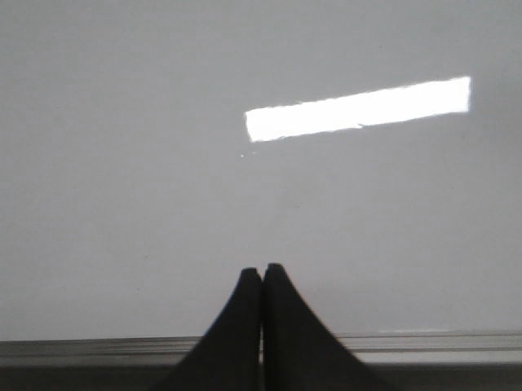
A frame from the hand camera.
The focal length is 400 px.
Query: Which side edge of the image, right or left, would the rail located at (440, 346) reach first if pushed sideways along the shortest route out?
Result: right
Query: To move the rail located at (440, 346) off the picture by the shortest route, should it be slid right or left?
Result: right
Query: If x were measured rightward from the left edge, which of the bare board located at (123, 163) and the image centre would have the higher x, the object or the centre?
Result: the centre
